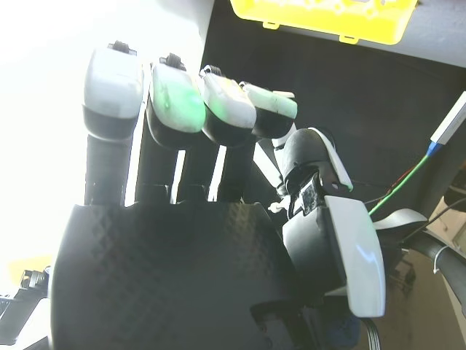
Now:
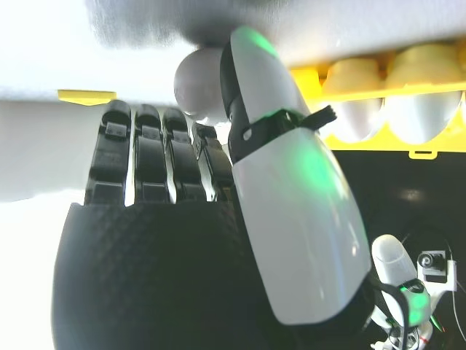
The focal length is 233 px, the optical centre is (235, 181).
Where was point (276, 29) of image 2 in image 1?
out of view
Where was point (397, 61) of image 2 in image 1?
out of view
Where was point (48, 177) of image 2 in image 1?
out of view
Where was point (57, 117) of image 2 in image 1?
out of view
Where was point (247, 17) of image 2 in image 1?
out of view
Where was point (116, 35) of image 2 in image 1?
out of view
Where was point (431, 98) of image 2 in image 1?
out of view
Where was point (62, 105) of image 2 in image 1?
out of view
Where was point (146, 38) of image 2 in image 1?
out of view
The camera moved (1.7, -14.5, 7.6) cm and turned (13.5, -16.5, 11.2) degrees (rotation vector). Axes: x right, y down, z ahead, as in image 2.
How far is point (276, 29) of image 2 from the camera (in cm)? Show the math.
Match in image 1: out of view, so can't triangulate
Estimated depth: about 11.5 cm
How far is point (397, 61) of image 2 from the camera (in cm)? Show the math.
Match in image 1: out of view, so can't triangulate
Estimated depth: about 13.6 cm
